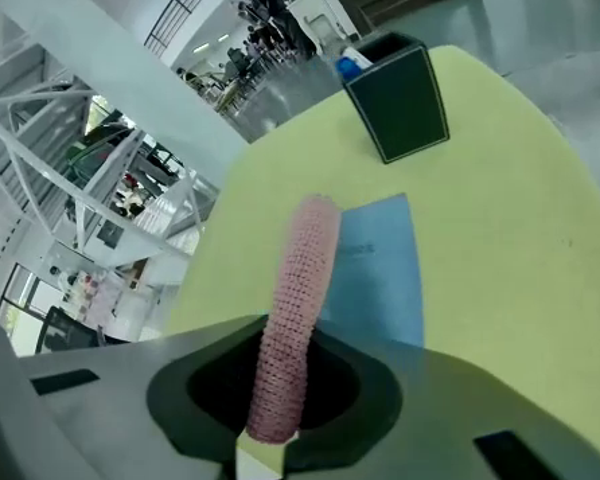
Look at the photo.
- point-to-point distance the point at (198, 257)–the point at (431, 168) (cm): 42.9
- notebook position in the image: (380, 270)
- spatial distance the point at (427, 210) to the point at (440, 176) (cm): 4.2
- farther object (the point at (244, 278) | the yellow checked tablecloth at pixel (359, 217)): Not in this picture
